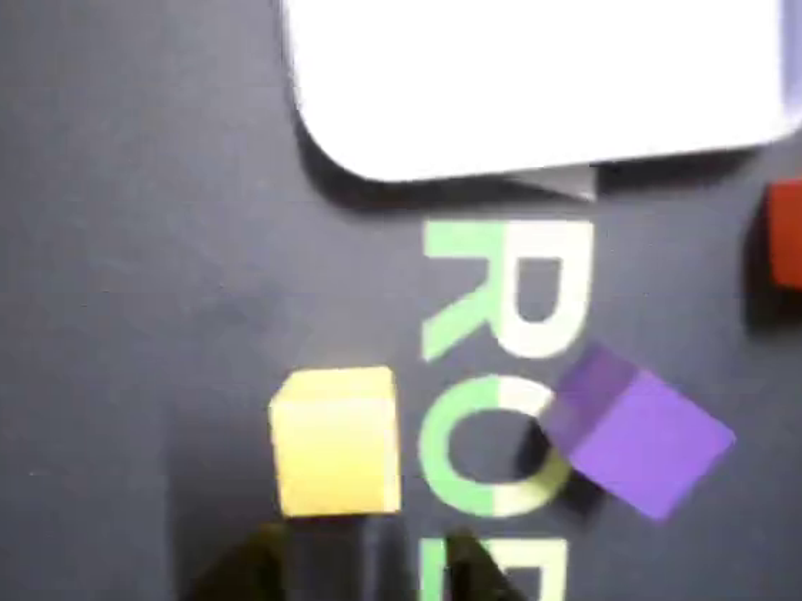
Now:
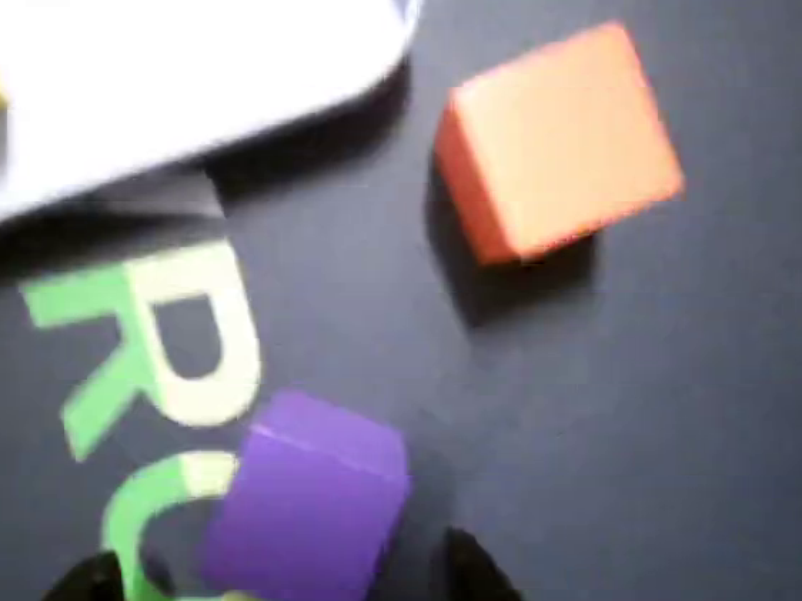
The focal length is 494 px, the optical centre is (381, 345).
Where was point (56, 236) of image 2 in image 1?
[467, 191]
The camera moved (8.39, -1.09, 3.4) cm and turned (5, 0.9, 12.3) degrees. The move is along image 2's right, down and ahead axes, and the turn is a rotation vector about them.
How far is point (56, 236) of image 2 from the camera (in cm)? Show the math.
Match in image 1: (467, 191)
Lens distortion: small
Without the rotation = (467, 191) rotated by (-5, -0.9, -12.3) degrees = (428, 224)
Parallax in x = 428 − 56 = 372 px
Pixels from centre = 428 − 381 = 47 px
Depth = (focal length × move right − pixels from centre × move ahead) / parallax = (494 × 8.39 − 47 × 3.4) / 372 = (4144.66 − 159.8) / 372 = 3984.86 / 372 = 10.7 cm
